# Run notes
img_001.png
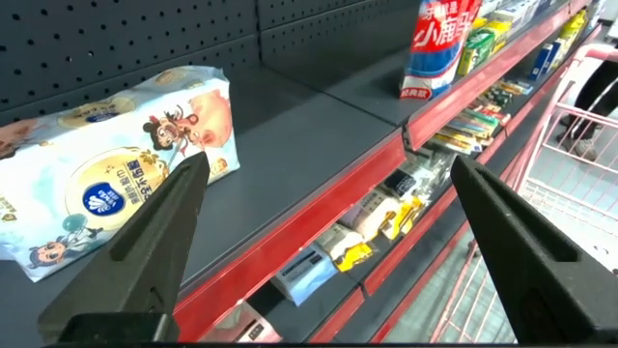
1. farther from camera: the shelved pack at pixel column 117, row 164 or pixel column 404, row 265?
pixel column 404, row 265
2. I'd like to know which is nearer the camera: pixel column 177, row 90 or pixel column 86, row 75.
pixel column 177, row 90
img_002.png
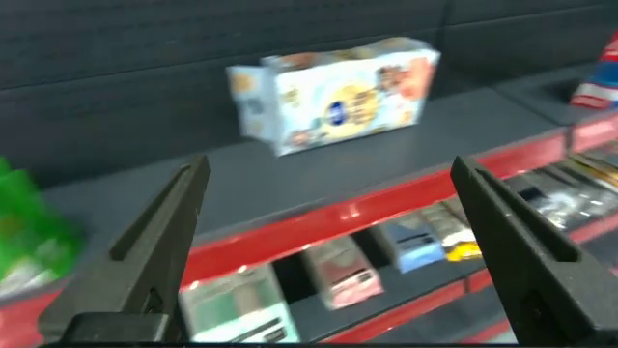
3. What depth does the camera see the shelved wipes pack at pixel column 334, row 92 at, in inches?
about 15 in
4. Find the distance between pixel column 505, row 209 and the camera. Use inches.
about 4 in
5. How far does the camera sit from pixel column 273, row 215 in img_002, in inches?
about 13 in
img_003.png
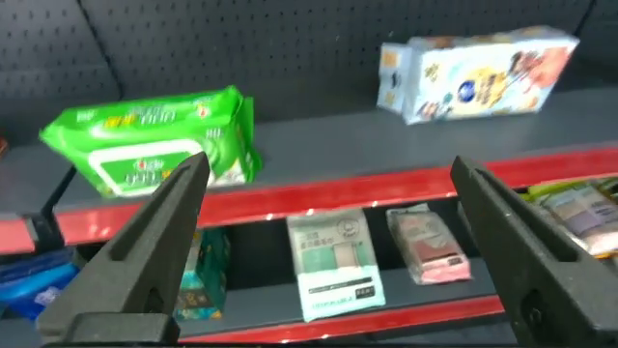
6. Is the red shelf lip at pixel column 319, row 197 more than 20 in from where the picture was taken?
no
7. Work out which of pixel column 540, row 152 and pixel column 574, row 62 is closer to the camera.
pixel column 540, row 152
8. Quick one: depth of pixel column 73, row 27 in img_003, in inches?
about 22 in
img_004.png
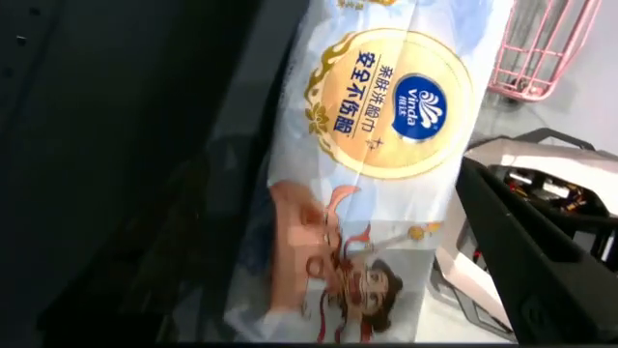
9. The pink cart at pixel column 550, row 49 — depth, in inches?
about 42 in
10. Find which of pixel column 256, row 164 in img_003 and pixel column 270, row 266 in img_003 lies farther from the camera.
pixel column 270, row 266 in img_003
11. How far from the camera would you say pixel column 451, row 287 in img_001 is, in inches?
about 48 in
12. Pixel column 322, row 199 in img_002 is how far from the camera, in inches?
about 14 in
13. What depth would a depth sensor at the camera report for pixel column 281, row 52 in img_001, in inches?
about 25 in
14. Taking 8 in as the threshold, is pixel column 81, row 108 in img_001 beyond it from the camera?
yes
